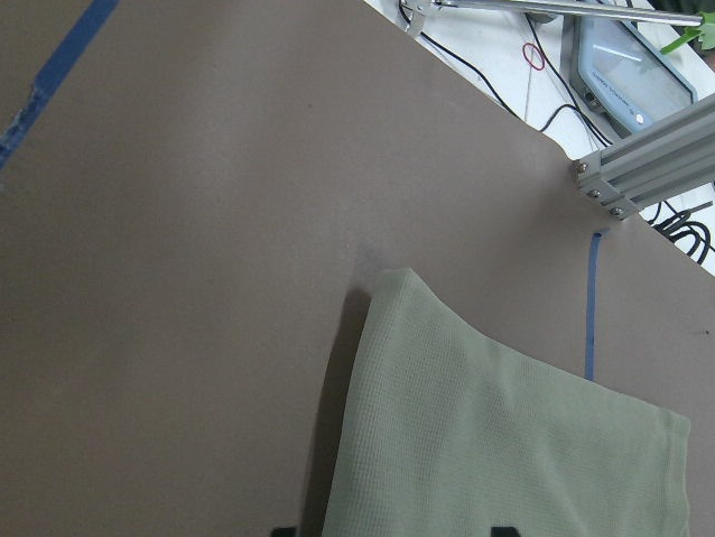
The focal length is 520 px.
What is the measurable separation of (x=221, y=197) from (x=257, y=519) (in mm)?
157

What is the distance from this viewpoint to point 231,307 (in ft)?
0.847

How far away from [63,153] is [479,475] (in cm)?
28.2

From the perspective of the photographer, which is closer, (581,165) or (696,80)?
(581,165)

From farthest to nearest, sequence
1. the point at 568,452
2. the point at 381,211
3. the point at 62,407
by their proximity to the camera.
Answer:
the point at 568,452
the point at 381,211
the point at 62,407

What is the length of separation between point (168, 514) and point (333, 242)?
0.160 m

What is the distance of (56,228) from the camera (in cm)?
22.5

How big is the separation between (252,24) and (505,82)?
42.4cm

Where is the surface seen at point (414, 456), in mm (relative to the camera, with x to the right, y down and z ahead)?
(32, 105, 290)

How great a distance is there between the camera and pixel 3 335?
0.203m

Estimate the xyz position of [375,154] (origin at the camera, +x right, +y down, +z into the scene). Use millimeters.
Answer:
(12, -75, 343)

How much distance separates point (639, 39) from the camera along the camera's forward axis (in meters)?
0.856

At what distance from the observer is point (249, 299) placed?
0.265 meters

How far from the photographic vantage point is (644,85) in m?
0.822

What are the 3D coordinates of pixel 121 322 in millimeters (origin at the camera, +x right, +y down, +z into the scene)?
(-103, 24, 229)

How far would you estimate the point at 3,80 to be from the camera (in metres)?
0.232

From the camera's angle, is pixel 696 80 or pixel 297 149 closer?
pixel 297 149

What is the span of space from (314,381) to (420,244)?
121mm

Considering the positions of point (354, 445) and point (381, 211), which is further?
point (381, 211)

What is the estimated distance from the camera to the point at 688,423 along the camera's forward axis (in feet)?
1.475

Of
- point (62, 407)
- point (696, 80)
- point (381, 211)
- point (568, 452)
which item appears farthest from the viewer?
point (696, 80)

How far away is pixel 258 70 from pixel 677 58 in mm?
1014

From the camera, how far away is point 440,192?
36.8 centimetres
